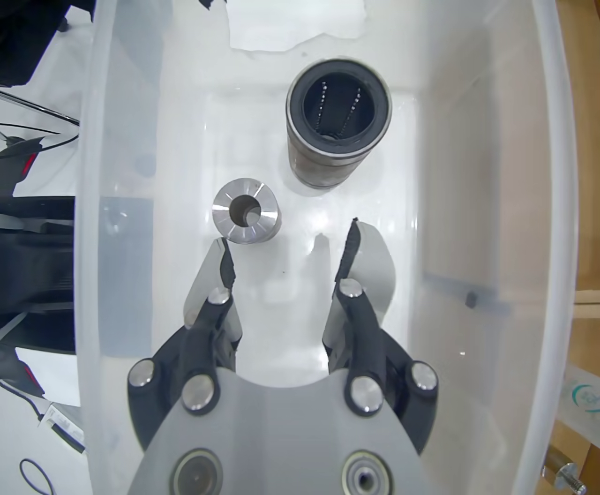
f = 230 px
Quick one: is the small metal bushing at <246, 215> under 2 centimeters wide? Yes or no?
No
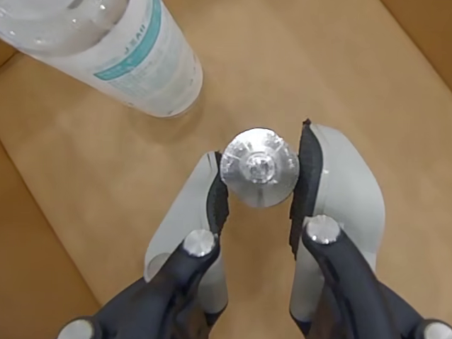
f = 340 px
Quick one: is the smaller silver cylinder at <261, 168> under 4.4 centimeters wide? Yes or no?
Yes
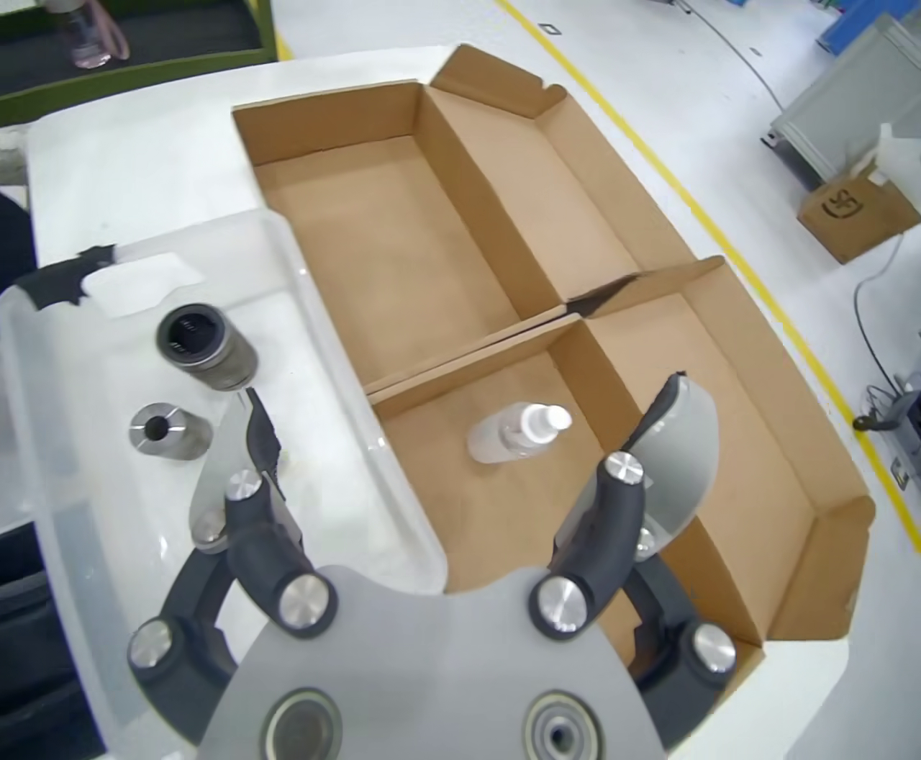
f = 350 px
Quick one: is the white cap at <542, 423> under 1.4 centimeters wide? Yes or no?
No
